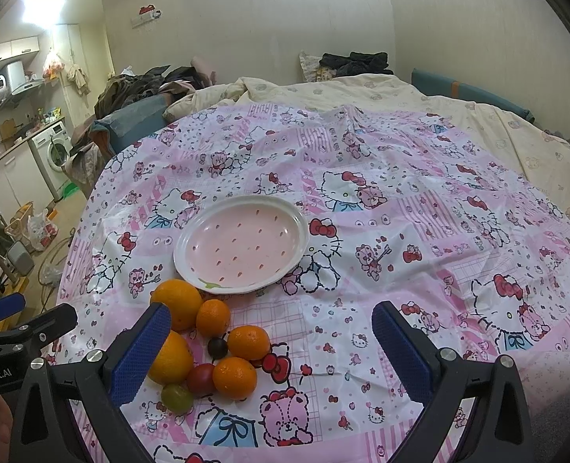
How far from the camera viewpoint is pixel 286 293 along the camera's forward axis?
28.7 cm

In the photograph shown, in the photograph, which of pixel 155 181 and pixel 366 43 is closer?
pixel 155 181

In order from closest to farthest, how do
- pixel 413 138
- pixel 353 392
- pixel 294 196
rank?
pixel 353 392, pixel 294 196, pixel 413 138

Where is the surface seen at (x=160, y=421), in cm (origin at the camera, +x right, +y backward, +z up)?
(-12.0, -16.1, -18.8)

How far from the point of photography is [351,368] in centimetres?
20.2

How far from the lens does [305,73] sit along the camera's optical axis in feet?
4.465

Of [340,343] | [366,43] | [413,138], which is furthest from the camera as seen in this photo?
[366,43]

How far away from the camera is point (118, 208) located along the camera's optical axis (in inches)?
16.78

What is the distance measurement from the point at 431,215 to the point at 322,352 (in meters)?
0.285

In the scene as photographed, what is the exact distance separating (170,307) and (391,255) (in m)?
0.285

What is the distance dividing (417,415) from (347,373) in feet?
0.287

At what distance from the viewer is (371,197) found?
405 millimetres

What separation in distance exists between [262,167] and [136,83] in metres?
0.755

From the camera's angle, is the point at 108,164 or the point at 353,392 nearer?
the point at 353,392

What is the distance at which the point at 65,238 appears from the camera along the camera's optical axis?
1.243m

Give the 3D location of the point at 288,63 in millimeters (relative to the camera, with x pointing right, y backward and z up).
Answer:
(39, -1356, 1128)

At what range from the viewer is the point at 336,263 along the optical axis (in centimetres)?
31.3

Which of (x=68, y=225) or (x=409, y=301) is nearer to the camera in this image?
(x=409, y=301)

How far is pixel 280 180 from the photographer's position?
485 mm

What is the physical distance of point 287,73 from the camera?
1.397 meters

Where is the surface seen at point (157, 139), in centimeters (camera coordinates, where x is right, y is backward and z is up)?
(-34.1, -56.0, 25.1)

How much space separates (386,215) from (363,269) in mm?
116

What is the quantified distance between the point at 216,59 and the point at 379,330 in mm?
1705
